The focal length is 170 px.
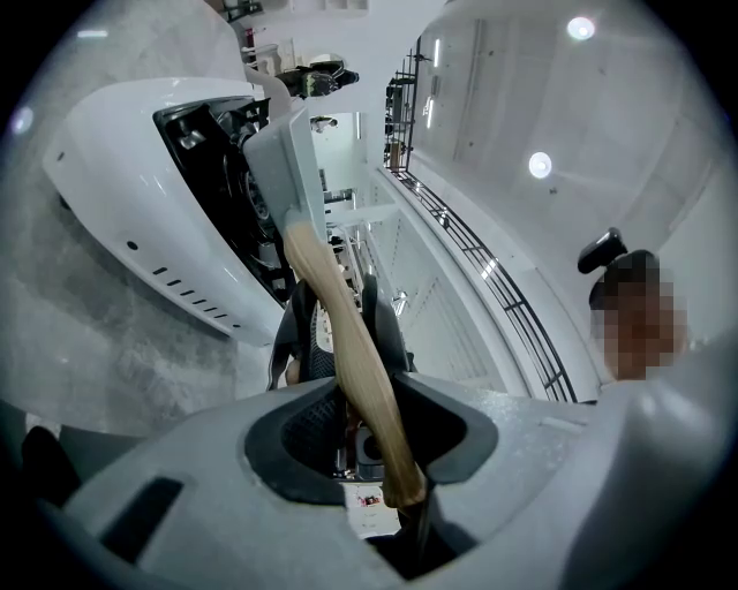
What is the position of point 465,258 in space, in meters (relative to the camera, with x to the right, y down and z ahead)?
(1.441, -0.517, 2.391)

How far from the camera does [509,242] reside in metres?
3.666

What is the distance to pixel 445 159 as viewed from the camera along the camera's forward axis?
5149 millimetres

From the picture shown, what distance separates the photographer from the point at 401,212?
3245 millimetres

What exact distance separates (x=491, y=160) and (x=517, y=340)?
4.930 m

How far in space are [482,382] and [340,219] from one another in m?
3.615

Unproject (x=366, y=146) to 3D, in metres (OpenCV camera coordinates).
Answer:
(-0.080, -4.012, 3.941)

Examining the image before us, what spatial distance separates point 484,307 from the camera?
6.630 ft

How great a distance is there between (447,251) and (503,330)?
1.403 m

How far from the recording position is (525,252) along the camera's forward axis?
129.72 inches

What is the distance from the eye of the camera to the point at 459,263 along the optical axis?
2.358 meters

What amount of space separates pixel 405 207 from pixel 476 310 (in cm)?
243.0

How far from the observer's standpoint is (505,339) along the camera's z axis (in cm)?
173.1

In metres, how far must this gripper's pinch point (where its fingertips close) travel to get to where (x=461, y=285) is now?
2.469

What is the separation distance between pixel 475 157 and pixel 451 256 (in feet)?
14.224

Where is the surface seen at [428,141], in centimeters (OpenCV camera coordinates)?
(241.1, -619.6, 554.1)

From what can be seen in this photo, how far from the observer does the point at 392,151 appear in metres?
4.338

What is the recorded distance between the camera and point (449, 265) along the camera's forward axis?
2418 millimetres

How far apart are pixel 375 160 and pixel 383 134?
776mm
